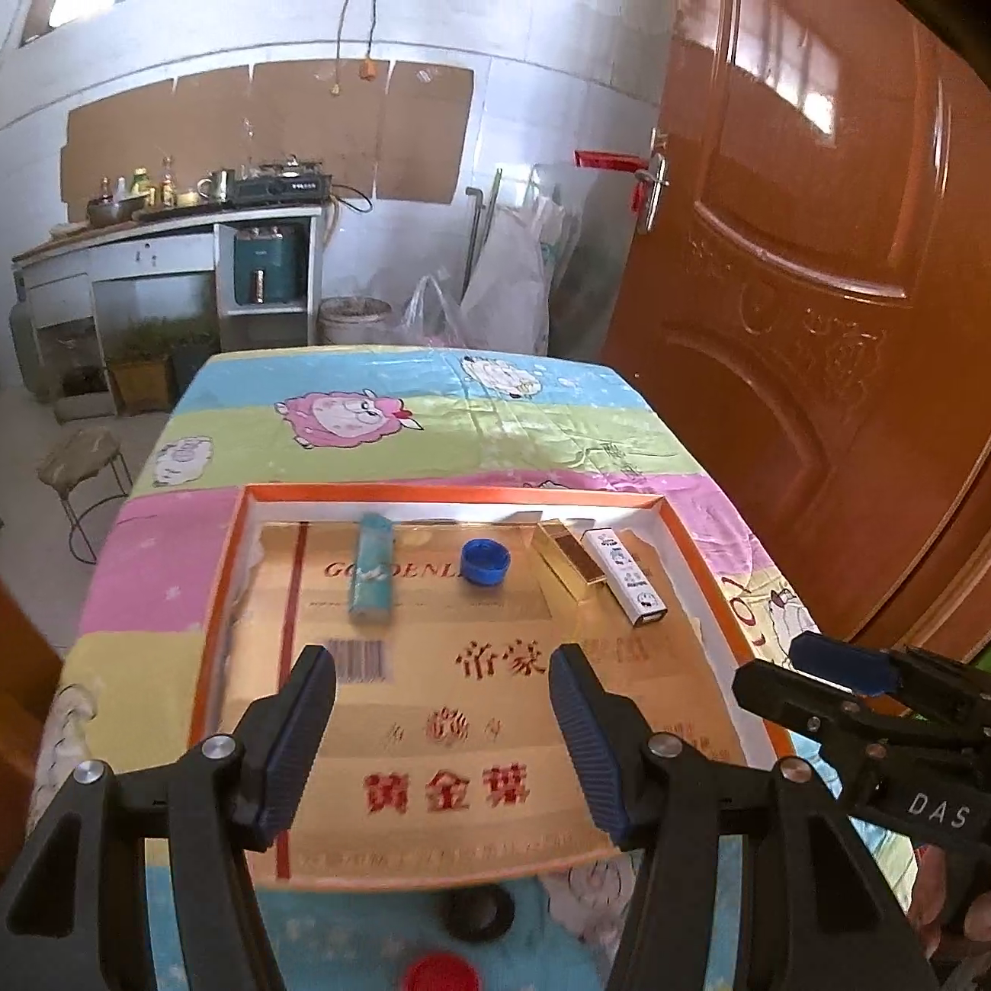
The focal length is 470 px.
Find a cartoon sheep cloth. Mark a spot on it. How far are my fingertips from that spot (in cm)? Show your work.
Where the fingertips would meet: pixel (445, 655), depth ≈ 13.1 cm
Cartoon sheep cloth: pixel (320, 418), depth ≈ 40.7 cm
Forward = object depth − fingertip depth = 40.7 − 13.1 = 27.6 cm
Right of the fingertips ≈ -11.4 cm
Down from the fingertips ≈ -13.9 cm
Distance = √(forward² + right² + down²) = √(27.6² + (-11.4)² + (-13.9)²) = 32.9 cm
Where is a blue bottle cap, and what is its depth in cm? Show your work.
Position in the image: (485, 559)
Opposite edges: (460, 559), (508, 565)
Apparent size = √((508 − 460)² + (565 − 559)²) = 48 px
True size ≈ 3.0 cm
Depth = focal length × true size ÷ apparent size = 470 × 3.0 ÷ 48 = 29.4 cm
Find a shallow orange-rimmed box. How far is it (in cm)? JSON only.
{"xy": [443, 775], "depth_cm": 19.4}
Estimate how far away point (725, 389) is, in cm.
65.9
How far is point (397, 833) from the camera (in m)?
0.173
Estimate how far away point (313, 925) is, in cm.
13.8
